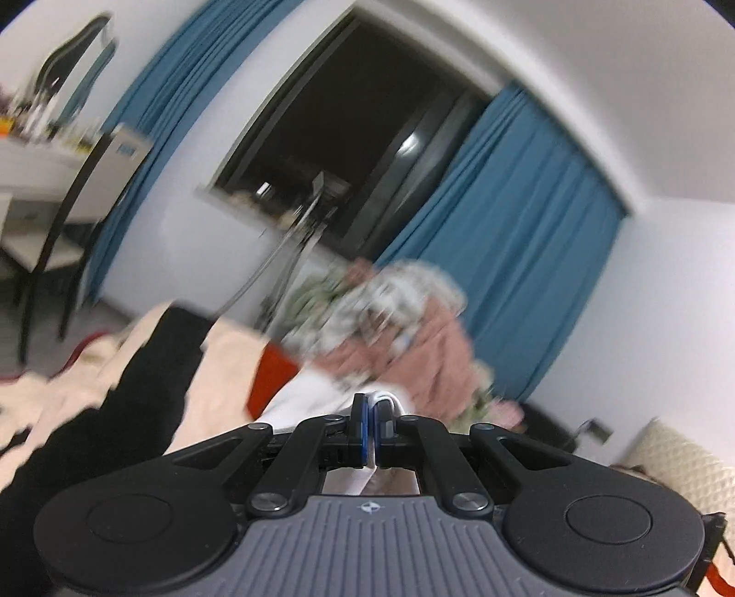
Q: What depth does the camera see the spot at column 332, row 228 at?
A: Its depth is about 73.7 in.
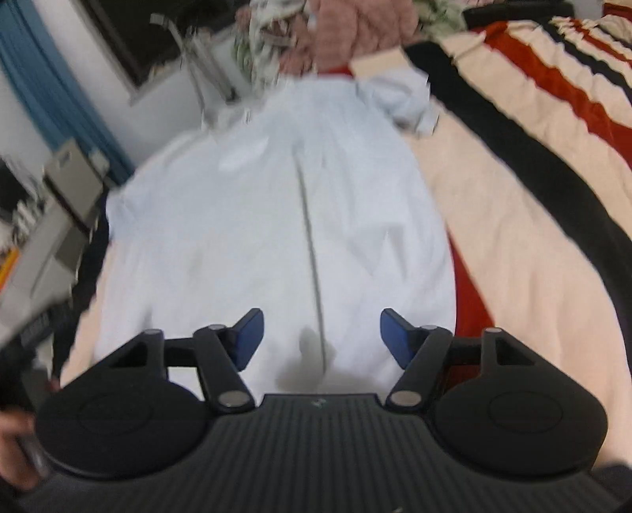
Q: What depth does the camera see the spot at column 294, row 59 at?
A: Its depth is about 40.3 in.
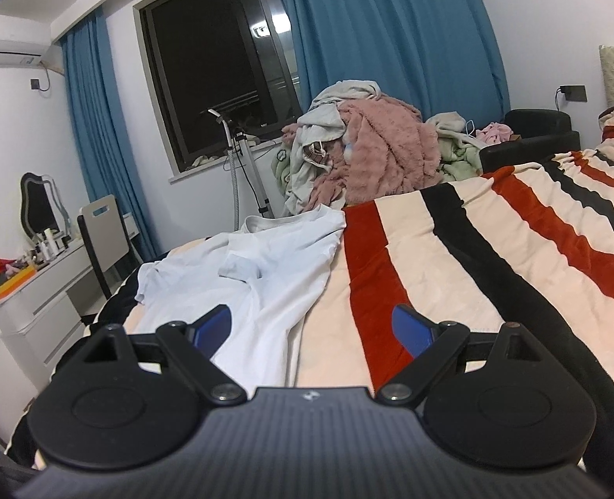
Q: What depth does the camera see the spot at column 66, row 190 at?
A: Its depth is about 59.6 in.
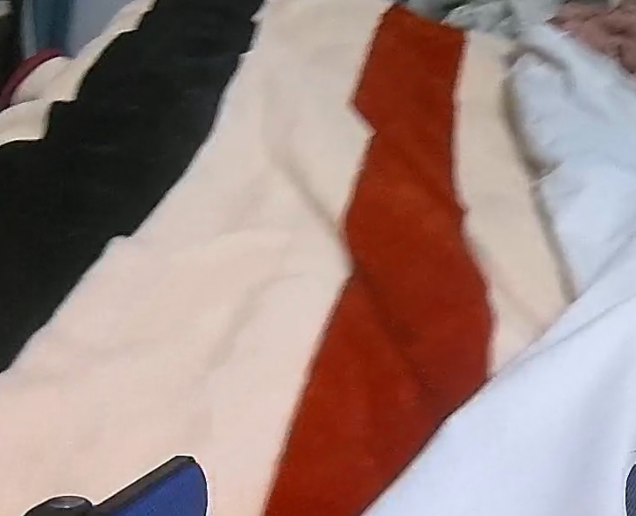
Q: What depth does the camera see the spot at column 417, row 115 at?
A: Its depth is about 19.1 in.
